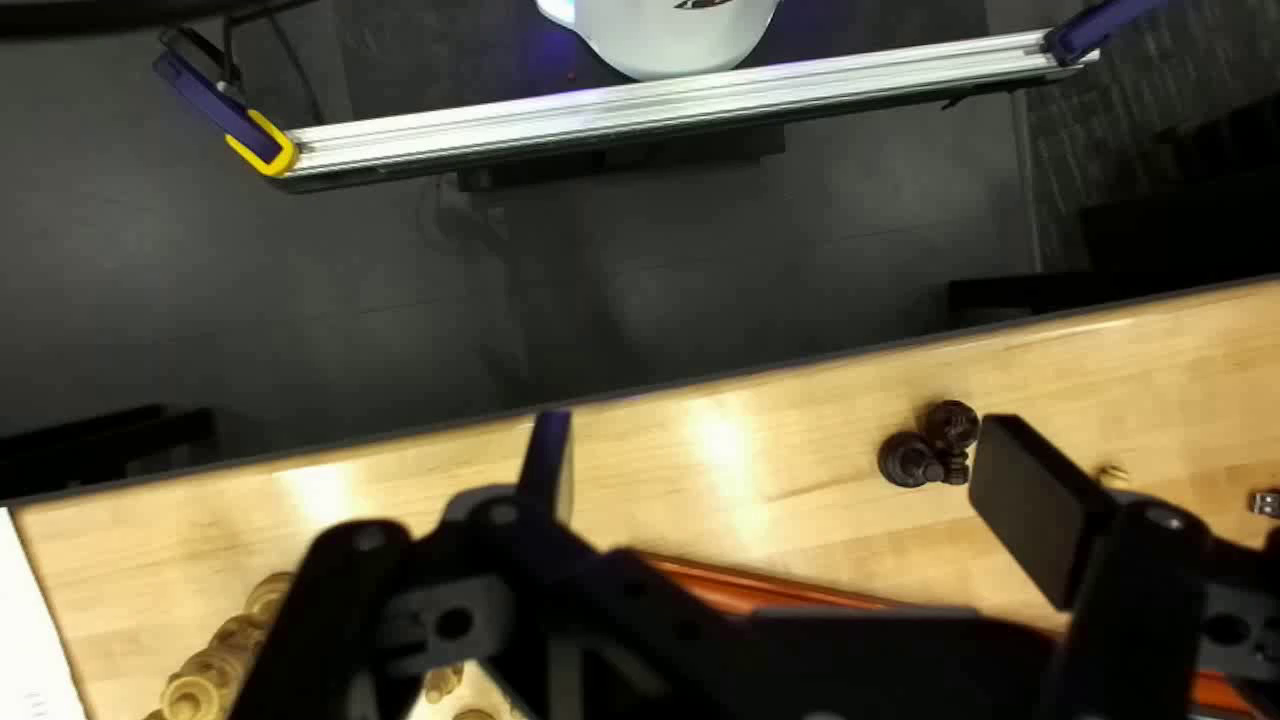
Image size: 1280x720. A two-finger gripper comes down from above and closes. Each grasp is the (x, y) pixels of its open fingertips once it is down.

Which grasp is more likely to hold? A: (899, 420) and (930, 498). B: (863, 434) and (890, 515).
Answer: A

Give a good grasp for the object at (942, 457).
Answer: [[897, 506], [947, 376]]

